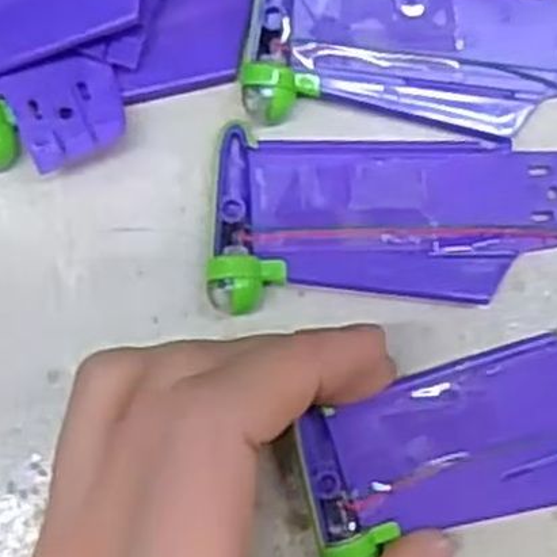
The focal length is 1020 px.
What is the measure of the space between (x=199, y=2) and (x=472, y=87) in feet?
0.222

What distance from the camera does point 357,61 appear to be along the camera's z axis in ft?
0.791

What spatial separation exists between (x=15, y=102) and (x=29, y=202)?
23 mm

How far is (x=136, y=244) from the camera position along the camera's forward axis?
0.791ft

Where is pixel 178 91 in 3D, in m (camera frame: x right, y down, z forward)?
(-0.023, -0.044, 0.242)

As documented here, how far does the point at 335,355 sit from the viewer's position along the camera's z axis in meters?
0.194

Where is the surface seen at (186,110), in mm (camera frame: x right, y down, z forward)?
(-21, -39, 243)

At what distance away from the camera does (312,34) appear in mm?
241

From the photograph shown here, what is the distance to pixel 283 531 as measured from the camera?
0.231 metres

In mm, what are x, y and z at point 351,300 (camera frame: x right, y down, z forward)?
(17, 5, 240)

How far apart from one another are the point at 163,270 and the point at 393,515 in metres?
0.077

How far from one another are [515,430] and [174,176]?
0.098 m

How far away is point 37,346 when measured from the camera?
0.781ft

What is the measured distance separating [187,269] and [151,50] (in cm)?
5.1

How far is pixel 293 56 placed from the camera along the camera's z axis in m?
0.240

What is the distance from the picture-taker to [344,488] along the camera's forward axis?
0.224 meters

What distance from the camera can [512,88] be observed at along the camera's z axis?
0.242m
